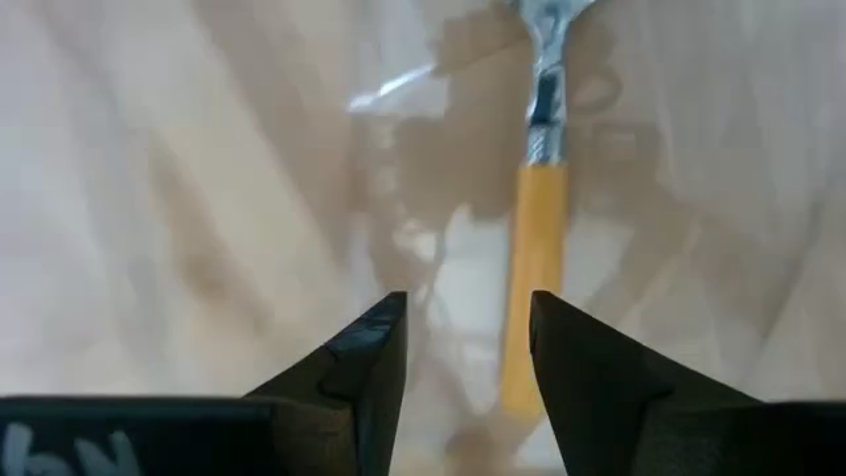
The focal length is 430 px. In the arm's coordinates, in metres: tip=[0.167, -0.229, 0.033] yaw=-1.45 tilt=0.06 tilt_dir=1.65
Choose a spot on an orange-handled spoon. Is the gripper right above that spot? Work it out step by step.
Orange-handled spoon: pixel (541, 266)
Spot straight below the gripper: (463, 255)
Gap right in the image: about 0.025 m
Gap up in the image: about 0.000 m
Image right, in the arm's axes = (cos(yaw), sin(yaw)) = (cos(-1.45), sin(-1.45)) = (0.121, -0.993)
Image up, in the arm's axes = (-sin(yaw), cos(yaw)) = (0.993, 0.121)
Move = gap right * image right + gap up * image up = 0.025 * (0.121, -0.993) + 0.000 * (0.993, 0.121) = (0.003, -0.025) m
Target = tip + move = (0.167, -0.229) + (0.003, -0.025) = (0.170, -0.254) m
Distance to move = sqrt(0.003^2 + (-0.025)^2) = 0.025 m
Lined up (within 0.02 m)? 0.025 >= 0.02, so no
